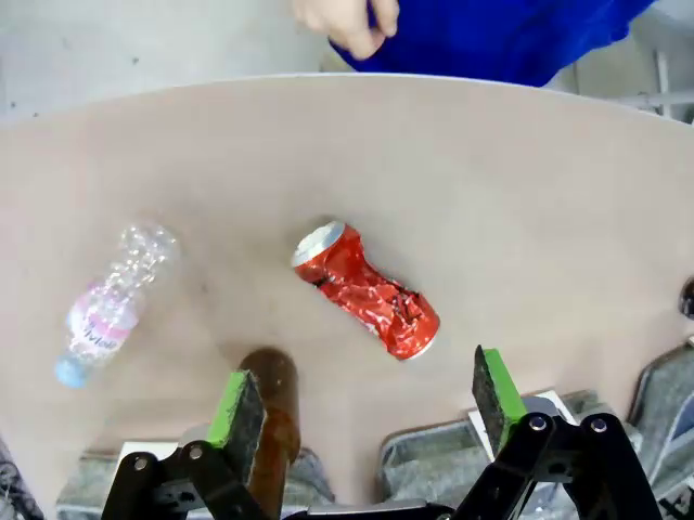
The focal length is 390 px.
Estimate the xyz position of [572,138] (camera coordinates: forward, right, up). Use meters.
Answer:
(0.336, 0.225, 0.128)

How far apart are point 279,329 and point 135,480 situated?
0.249 m

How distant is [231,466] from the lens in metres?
0.103

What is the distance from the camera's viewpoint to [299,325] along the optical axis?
1.091ft

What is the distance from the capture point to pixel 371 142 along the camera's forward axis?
1.019ft

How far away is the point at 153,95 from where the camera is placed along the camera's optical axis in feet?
0.903

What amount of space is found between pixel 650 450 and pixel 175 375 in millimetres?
581

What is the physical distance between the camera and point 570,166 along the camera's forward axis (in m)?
0.341

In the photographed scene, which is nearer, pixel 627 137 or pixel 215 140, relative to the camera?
pixel 215 140

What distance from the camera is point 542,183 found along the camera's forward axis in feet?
1.116

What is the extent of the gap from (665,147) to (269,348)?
0.509 meters

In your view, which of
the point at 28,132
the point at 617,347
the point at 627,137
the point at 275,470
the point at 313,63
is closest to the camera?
the point at 275,470

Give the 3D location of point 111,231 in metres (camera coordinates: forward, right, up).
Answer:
(0.291, -0.199, 0.029)

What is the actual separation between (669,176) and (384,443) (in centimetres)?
46.8

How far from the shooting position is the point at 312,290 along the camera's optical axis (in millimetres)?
328

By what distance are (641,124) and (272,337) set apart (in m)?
0.463

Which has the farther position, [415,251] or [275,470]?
[415,251]

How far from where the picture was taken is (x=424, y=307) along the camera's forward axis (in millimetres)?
302

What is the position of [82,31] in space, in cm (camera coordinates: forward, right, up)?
(105.3, -99.8, 88.3)

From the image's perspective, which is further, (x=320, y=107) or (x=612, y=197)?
(x=612, y=197)

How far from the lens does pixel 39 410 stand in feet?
1.015

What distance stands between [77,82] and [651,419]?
1799 millimetres

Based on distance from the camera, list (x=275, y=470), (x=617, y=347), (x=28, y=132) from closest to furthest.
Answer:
(x=275, y=470) < (x=28, y=132) < (x=617, y=347)
